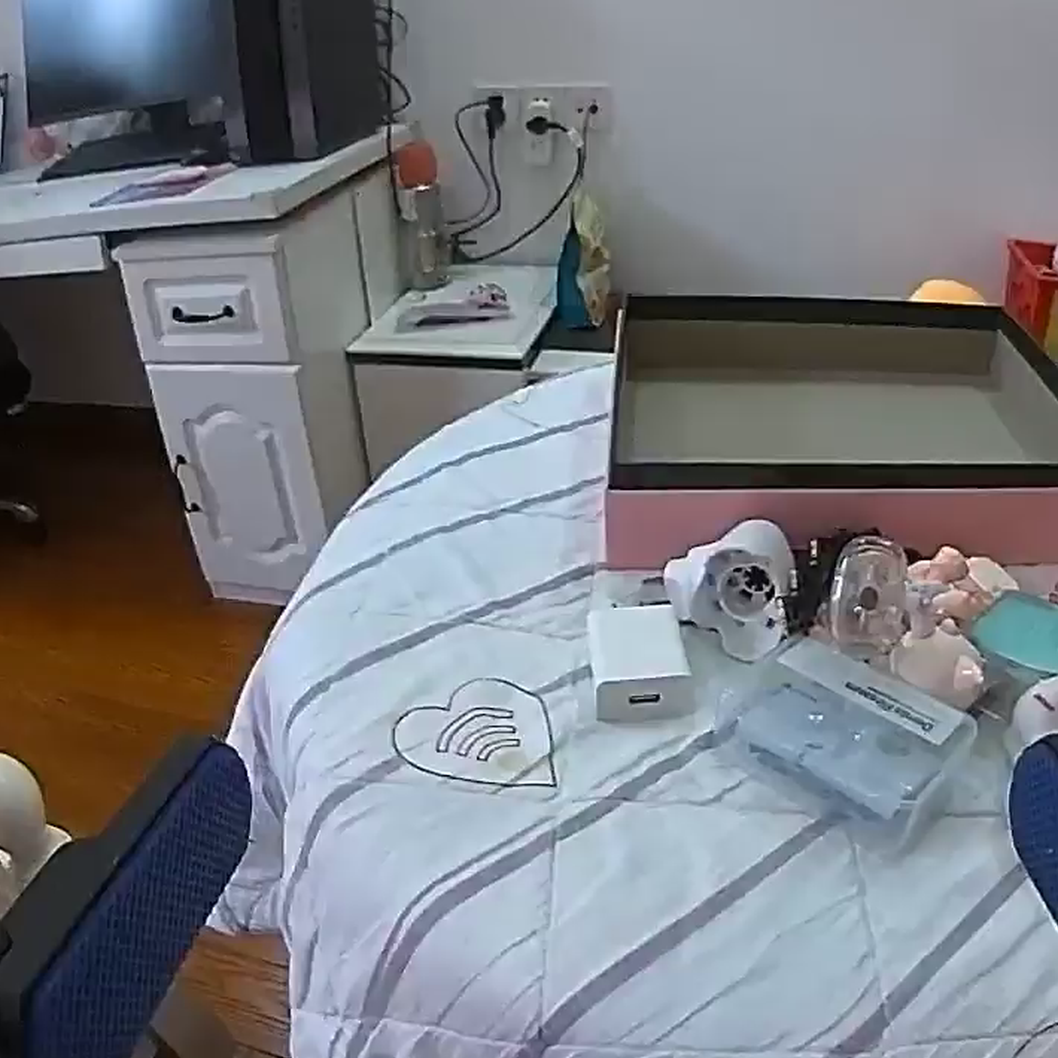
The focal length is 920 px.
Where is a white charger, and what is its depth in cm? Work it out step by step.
Position in the image: (631, 641)
Opposite edges: (592, 667), (685, 657)
Apparent span = √((685 - 592)² + (667 - 657)²) = 94 px
True span ≈ 3.9 cm
Distance from the camera = focal length × true span / apparent span = 920 × 3.9 / 94 = 38.2 cm
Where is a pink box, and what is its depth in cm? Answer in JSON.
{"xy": [929, 426], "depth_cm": 58.2}
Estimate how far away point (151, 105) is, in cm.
147.1
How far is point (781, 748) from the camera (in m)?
0.33
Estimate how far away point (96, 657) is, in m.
1.40
